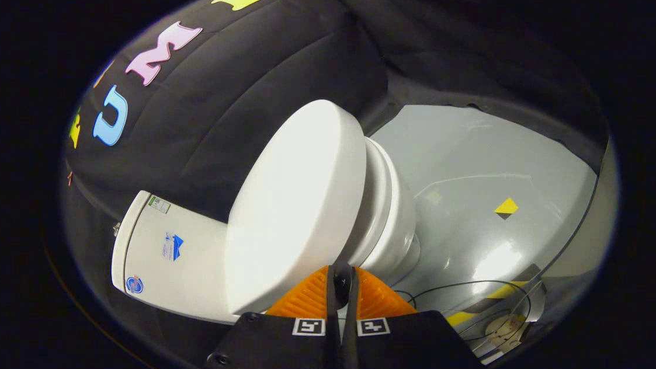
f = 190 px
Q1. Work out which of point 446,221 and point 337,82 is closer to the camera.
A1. point 446,221

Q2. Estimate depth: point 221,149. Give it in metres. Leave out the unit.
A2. 0.754

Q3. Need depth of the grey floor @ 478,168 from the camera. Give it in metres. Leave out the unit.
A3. 0.422

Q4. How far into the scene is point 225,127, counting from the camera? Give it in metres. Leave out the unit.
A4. 0.705

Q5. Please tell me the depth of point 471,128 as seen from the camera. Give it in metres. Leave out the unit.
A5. 0.491

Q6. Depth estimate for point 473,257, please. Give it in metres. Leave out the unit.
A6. 0.309

